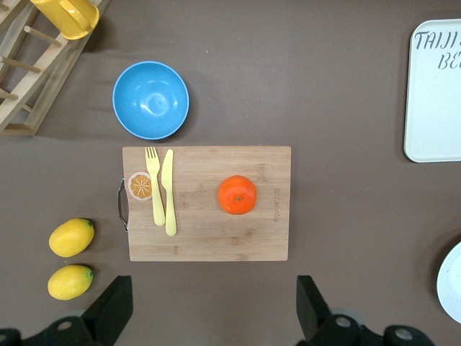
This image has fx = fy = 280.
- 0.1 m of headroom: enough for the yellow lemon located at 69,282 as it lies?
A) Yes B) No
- A
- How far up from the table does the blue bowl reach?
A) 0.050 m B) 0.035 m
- A
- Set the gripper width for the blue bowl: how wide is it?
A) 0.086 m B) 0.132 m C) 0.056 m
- B
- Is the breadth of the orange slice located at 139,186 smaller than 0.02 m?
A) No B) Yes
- A
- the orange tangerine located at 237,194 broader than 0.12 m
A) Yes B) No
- B
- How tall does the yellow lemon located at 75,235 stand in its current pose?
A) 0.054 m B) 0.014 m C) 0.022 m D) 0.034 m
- A
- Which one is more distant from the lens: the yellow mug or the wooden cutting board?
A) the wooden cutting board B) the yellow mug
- A
